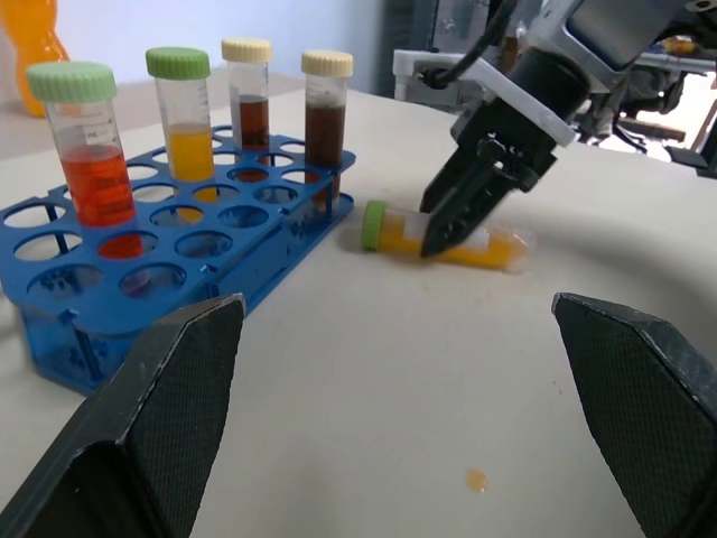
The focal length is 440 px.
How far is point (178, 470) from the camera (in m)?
0.067
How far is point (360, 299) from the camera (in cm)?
26.4
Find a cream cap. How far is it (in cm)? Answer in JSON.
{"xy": [317, 62], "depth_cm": 27.8}
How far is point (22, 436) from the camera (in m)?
0.172
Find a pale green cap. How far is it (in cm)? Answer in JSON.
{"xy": [374, 212], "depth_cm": 29.1}
